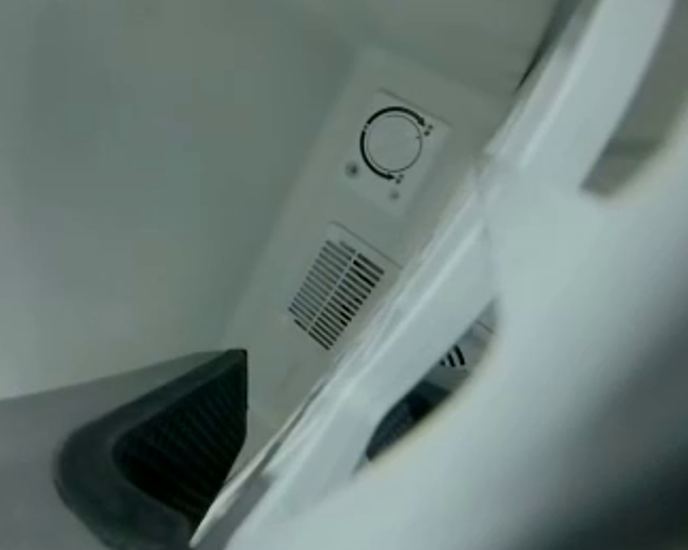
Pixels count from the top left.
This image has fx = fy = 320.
**Question:** The dial seen at x=392, y=146 — depth?
**Answer:** 194 millimeters

**Question:** How far into the scene is the vent seen at x=339, y=286, counting from the camera?
**Answer:** 243 millimeters

**Question:** So how far away from us is the spot at x=401, y=116 in this picture?
**Answer:** 185 millimeters

**Question:** is the spot at x=303, y=305 closer than 200 millimeters to the camera
**Answer:** nope

**Question:** Distance, the vent seen at x=339, y=286 to the dial seen at x=392, y=146?
**Answer:** 108 millimeters

